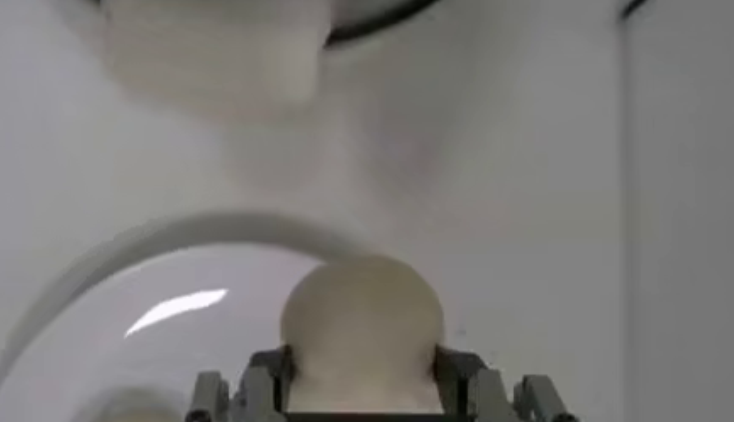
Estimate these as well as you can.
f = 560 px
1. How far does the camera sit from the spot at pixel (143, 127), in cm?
Close to 42.1 centimetres.
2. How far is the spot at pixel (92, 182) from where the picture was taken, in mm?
About 405 millimetres.
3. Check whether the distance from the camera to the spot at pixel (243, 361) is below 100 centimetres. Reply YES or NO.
YES
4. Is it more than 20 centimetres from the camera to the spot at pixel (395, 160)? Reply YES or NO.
YES
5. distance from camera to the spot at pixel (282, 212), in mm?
443 millimetres or so.
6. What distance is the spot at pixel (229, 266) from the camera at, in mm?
The camera is 423 millimetres from the spot at pixel (229, 266).
